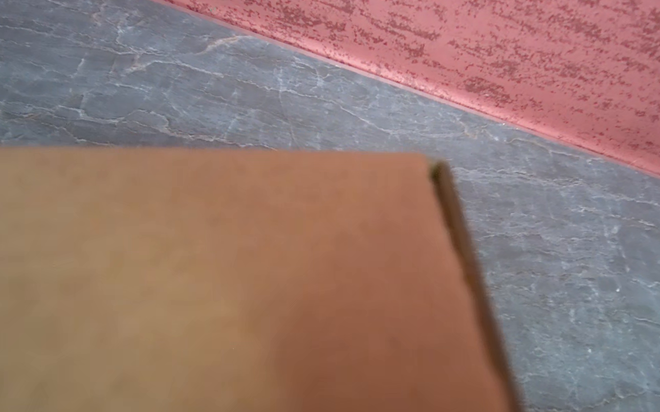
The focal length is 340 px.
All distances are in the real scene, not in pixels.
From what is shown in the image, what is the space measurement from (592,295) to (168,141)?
346mm

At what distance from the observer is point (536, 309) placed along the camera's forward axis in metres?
0.232

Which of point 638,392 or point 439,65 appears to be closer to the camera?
point 638,392

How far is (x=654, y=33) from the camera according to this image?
0.838 feet

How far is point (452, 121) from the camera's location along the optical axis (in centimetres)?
32.7

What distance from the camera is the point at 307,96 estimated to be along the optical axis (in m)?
0.327

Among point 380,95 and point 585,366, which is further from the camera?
point 380,95

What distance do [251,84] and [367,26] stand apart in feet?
0.412

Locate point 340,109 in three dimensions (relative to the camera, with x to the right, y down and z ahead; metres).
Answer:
(0.012, -0.082, 0.322)

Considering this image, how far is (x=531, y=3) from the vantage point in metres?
0.275

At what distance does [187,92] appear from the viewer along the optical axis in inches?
12.45

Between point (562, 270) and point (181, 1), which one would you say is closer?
point (562, 270)

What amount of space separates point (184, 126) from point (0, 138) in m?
0.115

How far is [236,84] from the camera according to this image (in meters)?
0.327

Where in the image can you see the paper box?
(185,306)

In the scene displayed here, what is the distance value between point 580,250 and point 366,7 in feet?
0.923

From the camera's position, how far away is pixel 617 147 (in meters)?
0.339

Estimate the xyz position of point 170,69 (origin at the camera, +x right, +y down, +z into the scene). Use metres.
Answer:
(-0.135, -0.110, 0.329)
